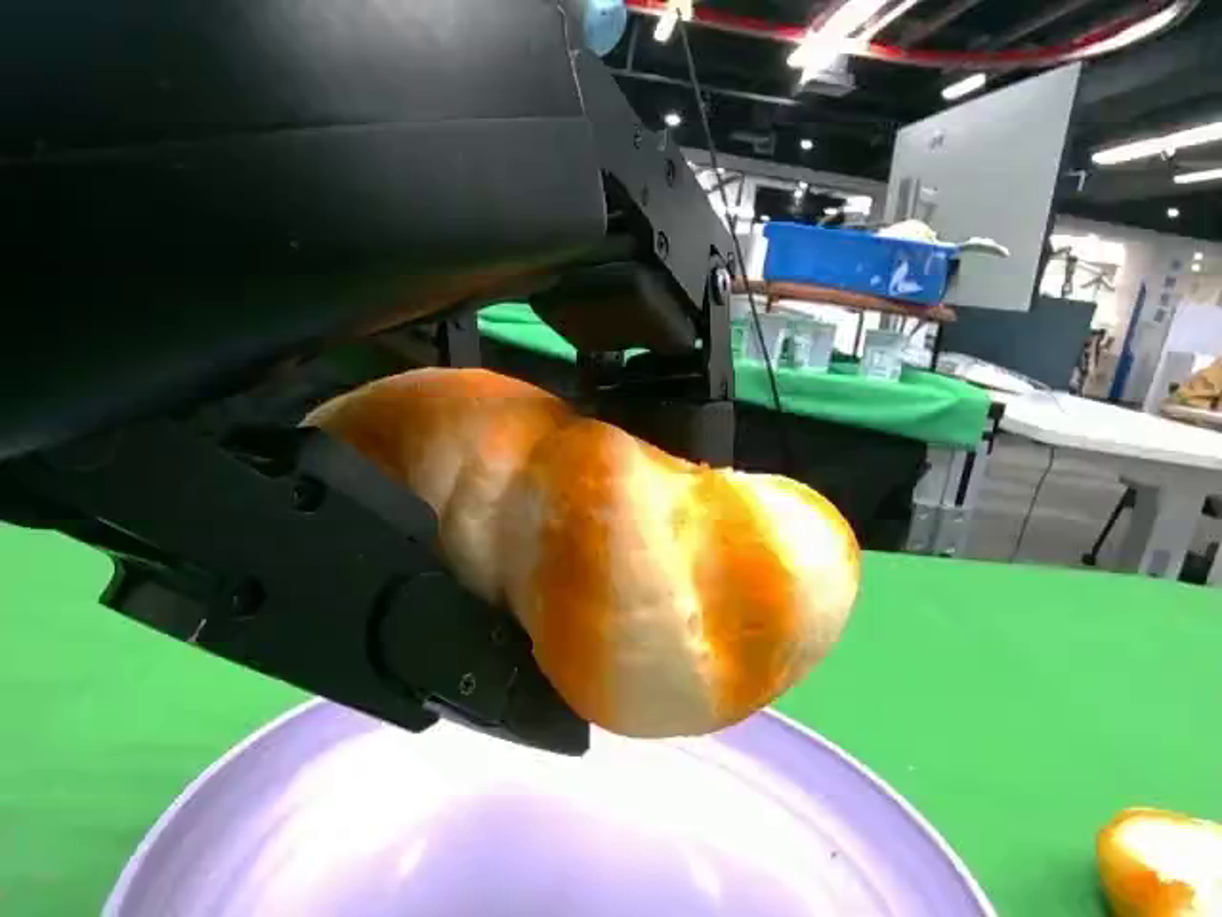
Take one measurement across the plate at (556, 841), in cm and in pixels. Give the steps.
Physical size: about 18.8 cm
Edge pixels: (168, 809), (911, 809)
Size in pixels = 911 - 168 = 743 px
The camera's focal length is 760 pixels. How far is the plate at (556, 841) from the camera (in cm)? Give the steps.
Distance from the camera = focal length * physical size / size in pixels = 760 * 18.8 / 743 = 19.2 cm
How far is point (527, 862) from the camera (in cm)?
20.2
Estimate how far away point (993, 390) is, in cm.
122.9
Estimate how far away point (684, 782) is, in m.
0.239
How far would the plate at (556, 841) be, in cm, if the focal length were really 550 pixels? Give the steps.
Distance from the camera = focal length * physical size / size in pixels = 550 * 18.8 / 743 = 13.9 cm
